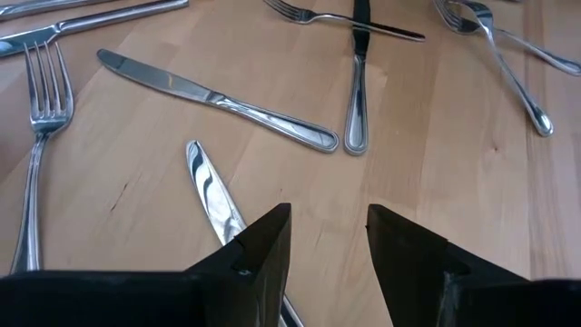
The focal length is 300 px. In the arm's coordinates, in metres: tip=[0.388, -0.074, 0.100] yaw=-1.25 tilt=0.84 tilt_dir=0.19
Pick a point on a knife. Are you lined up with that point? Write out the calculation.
Knife: at (310, 134)
Going straight down, the gripper lands at: (286, 263)
Offset right in the image ≈ 0.016 m
Offset up in the image ≈ 0.100 m
Image right, in the arm's axes = (cos(yaw), sin(yaw)) = (cos(-1.25), sin(-1.25)) = (0.315, -0.949)
Image up, in the arm's axes = (-sin(yaw), cos(yaw)) = (0.949, 0.315)
Move = offset right × image right + offset up × image up = 0.016 × (0.315, -0.949) + 0.100 × (0.949, 0.315) = (0.100, 0.016) m
Goal = tip + move = (0.388, -0.074) + (0.100, 0.016) = (0.488, -0.058) m
Length of the move = √(0.100² + 0.016²) = 0.101 m
Lined up (within 0.02 m)? 0.101 ≥ 0.02, so no
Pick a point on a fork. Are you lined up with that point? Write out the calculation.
Fork: at (51, 116)
Going straight down, the gripper lands at: (286, 263)
Offset right in the image ≈ -0.180 m
Offset up in the image ≈ 0.099 m
Image right, in the arm's axes = (cos(yaw), sin(yaw)) = (cos(-1.25), sin(-1.25)) = (0.315, -0.949)
Image up, in the arm's axes = (-sin(yaw), cos(yaw)) = (0.949, 0.315)
Move = offset right × image right + offset up × image up = -0.180 × (0.315, -0.949) + 0.099 × (0.949, 0.315) = (0.037, 0.202) m
Goal = tip + move = (0.388, -0.074) + (0.037, 0.202) = (0.425, 0.128) m
Length of the move = √(0.037² + 0.202²) = 0.205 m
Lined up (within 0.02 m)? 0.205 ≥ 0.02, so no
